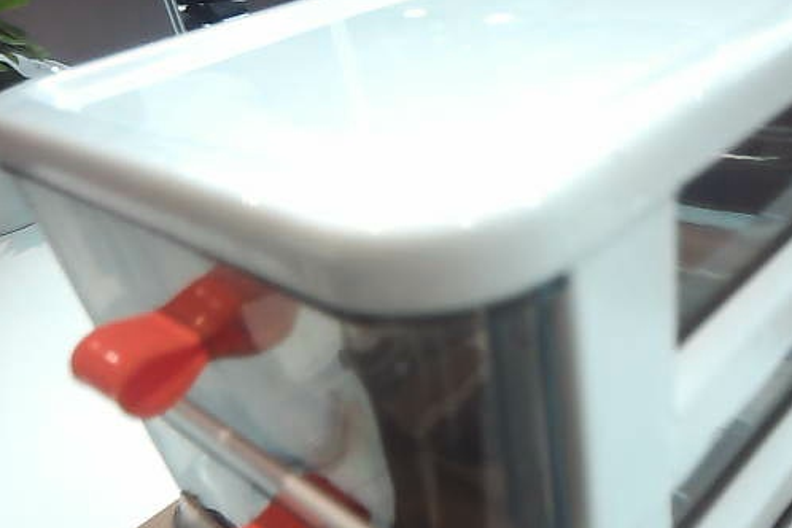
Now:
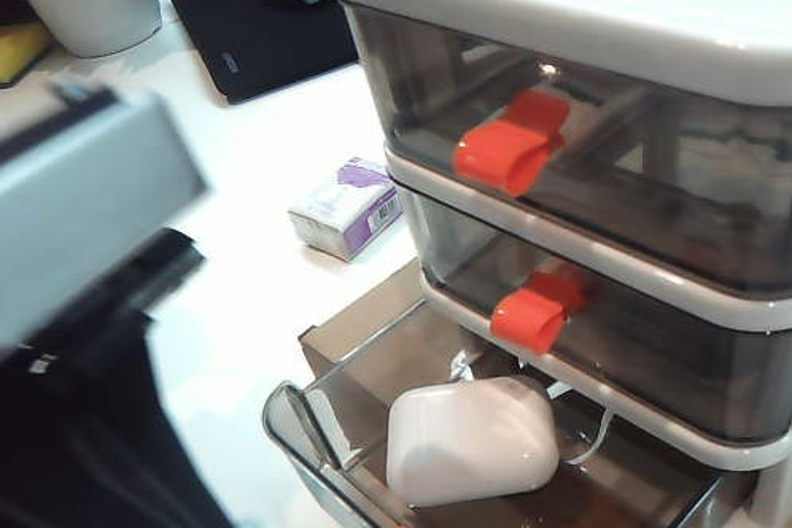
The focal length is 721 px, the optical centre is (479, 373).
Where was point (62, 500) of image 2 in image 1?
out of view
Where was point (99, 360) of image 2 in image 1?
out of view
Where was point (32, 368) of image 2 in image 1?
out of view
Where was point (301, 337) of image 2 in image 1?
out of view
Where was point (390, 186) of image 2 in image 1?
hidden
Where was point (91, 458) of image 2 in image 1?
out of view
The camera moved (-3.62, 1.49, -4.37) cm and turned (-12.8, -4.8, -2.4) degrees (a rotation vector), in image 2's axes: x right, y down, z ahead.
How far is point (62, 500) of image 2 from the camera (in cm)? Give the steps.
Same point in image 1: out of view, so can't triangulate
Estimated depth ≈ 18.4 cm
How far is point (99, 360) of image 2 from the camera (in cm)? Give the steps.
Same point in image 1: out of view, so can't triangulate
Estimated depth ≈ 19.5 cm
